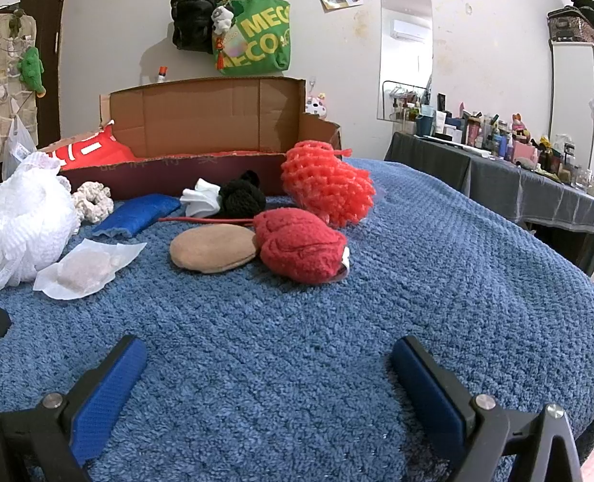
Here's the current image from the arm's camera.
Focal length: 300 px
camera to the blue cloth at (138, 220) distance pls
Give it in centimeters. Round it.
20 centimeters.
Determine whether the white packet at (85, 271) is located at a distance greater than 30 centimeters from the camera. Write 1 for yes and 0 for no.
0
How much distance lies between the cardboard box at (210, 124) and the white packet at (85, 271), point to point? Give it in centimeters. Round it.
41 centimeters.
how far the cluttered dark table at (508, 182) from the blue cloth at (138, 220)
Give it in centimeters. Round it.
105 centimeters.
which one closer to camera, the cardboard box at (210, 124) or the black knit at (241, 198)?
The black knit.
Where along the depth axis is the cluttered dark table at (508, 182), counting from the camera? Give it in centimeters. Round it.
80 centimeters.
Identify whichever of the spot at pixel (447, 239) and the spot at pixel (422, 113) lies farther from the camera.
The spot at pixel (422, 113).
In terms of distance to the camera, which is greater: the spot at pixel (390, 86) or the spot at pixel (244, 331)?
The spot at pixel (390, 86).
